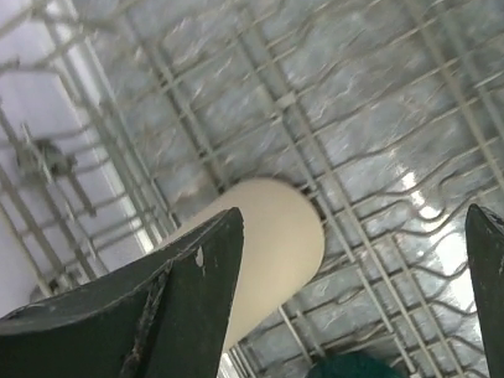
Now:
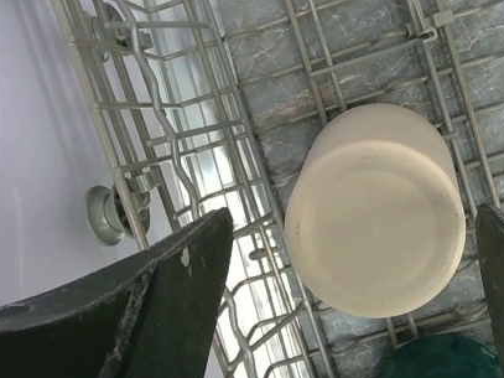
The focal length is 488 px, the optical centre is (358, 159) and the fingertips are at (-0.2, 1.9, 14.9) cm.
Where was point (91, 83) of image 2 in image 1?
[10, 220]
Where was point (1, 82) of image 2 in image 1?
out of view
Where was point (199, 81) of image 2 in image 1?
[117, 182]
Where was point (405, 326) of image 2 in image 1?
[315, 350]
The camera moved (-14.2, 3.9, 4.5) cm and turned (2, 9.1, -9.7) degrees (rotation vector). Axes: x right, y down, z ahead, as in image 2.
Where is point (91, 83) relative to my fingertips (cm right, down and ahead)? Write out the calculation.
Match in image 1: (10, 220)
Lens distortion: small
Corrected for the turn = (10, 220) rotated by (-2, -9.1, 9.7) degrees = (-132, 172)
Disparity in x = -132 - 91 = -223 px
Pixels from centre = -132 - 358 = -490 px
Depth = (focal length * move right - pixels from centre * move ahead) / disparity = (488 * (-14.2) - (-490) * 4.5) / (-223) = (-6929.6 - (-2205)) / (-223) = -4724.6 / (-223) = 21.2 cm
Right of the camera ≈ -11.8 cm
Down from the camera ≈ -3.3 cm
Offset = (right, down, depth) - fingertips = (-11.8, -3.3, 21.2) - (-0.2, 1.9, 14.9) = (-11.6, -5.2, 6.3) cm
Between the fingers? no
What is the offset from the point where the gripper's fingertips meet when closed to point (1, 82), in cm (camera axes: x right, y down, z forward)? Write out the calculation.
Match in image 1: out of view, so can't triangulate
Estimated depth ≈ 20.1 cm
Right of the camera ≈ -14.9 cm
Down from the camera ≈ -3.2 cm
Offset = (right, down, depth) - fingertips = (-14.9, -3.2, 20.1) - (-0.2, 1.9, 14.9) = (-14.7, -5.1, 5.2) cm
Between the fingers? no
